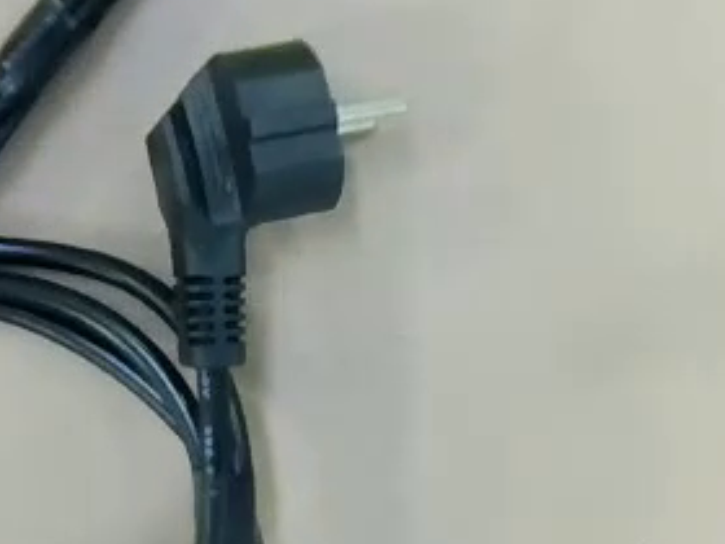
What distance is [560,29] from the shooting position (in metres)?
0.22

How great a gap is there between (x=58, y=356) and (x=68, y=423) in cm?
1.7

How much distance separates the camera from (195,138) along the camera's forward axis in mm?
184

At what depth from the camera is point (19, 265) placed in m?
0.21

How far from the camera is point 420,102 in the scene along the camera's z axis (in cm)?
21.8

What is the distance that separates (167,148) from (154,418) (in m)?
0.07

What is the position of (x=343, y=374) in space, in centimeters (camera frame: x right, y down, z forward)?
(-0.4, 2.4, 22.3)

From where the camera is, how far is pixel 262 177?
0.18 m

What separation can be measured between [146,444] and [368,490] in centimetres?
5.6

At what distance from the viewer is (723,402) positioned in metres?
0.23

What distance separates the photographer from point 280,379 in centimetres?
22.3

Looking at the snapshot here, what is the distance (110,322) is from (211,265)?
0.04 metres

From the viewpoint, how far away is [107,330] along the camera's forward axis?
20.8 cm

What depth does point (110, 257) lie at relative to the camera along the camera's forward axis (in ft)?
0.69

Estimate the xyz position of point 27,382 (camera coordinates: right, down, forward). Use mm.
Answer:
(-82, 26, 220)

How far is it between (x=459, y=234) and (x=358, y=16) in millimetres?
56

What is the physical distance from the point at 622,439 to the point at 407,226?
0.248 ft

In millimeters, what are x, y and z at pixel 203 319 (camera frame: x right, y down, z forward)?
(-32, 9, 187)
